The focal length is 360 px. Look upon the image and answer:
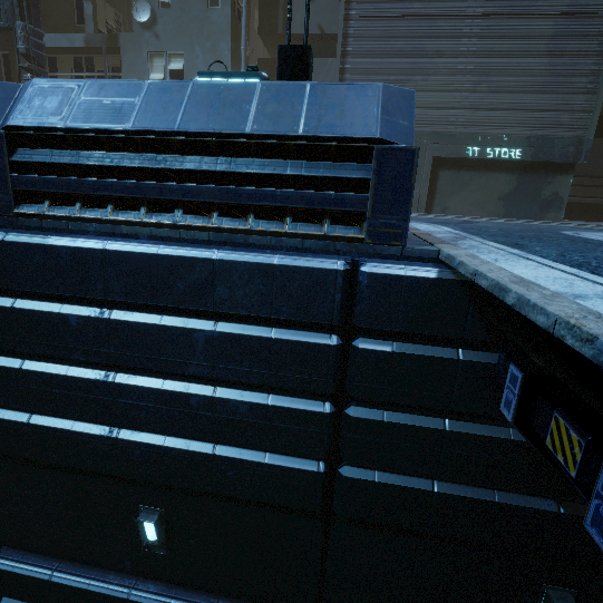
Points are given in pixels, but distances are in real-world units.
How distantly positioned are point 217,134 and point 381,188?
7.12ft

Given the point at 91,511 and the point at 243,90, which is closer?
the point at 243,90

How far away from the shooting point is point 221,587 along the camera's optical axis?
6.16 meters

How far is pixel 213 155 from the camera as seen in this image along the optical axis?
447cm

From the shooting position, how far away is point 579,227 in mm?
11403

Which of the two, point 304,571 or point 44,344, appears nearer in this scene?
point 44,344

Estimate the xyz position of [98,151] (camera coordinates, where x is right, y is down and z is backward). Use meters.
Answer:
(-2.83, -2.10, -4.74)

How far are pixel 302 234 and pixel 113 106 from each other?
3138mm

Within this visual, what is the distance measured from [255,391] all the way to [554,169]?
580 inches

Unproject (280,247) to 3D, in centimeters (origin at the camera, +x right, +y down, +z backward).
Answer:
(-29, -71, -460)

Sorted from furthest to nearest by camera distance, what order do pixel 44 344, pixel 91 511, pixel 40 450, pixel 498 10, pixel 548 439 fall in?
1. pixel 498 10
2. pixel 91 511
3. pixel 40 450
4. pixel 44 344
5. pixel 548 439

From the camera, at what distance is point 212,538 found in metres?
5.88

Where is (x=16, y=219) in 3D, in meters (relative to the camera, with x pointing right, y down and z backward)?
(-4.14, -1.20, -4.93)

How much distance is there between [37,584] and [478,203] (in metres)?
16.7

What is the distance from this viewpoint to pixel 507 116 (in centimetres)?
1305

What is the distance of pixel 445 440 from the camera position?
4629 mm

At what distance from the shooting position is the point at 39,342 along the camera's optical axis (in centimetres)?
497

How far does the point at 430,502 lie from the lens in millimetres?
4912

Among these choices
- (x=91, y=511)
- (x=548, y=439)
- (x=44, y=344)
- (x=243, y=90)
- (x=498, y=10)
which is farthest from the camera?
(x=498, y=10)

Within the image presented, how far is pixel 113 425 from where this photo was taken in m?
5.39

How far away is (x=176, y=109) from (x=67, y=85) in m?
1.85

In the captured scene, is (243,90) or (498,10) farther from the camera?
(498,10)

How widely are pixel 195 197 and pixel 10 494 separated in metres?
6.22
